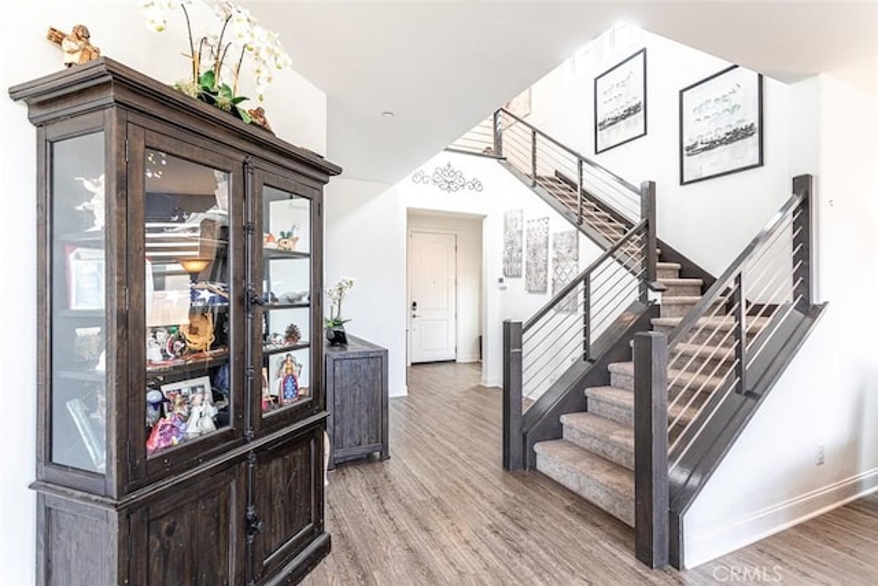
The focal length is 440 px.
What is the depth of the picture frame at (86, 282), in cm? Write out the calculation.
Opposite edges: (86, 247), (86, 310)
Real span ≈ 19.1 cm
Span in the image = 310 - 247 = 63 px
Distance from the camera = focal length * real span / span in the image = 440 * 19.1 / 63 = 133.4 cm
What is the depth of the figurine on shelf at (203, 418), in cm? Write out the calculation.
Opposite edges: (199, 393), (193, 438)
Real span ≈ 16.6 cm
Span in the image = sqrt((199 - 193)^2 + (438 - 393)^2) = 45 px
Distance from the camera = focal length * real span / span in the image = 440 * 16.6 / 45 = 162.3 cm
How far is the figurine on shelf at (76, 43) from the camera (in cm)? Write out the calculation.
Opposite edges: (49, 27), (72, 66)
Real span ≈ 13.9 cm
Span in the image = sqrt((72 - 49)^2 + (66 - 27)^2) = 45 px
Distance from the camera = focal length * real span / span in the image = 440 * 13.9 / 45 = 135.9 cm
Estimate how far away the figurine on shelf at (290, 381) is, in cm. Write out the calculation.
Opposite edges: (289, 353), (289, 404)
Real span ≈ 23.9 cm
Span in the image = 404 - 353 = 51 px
Distance from the camera = focal length * real span / span in the image = 440 * 23.9 / 51 = 206.2 cm
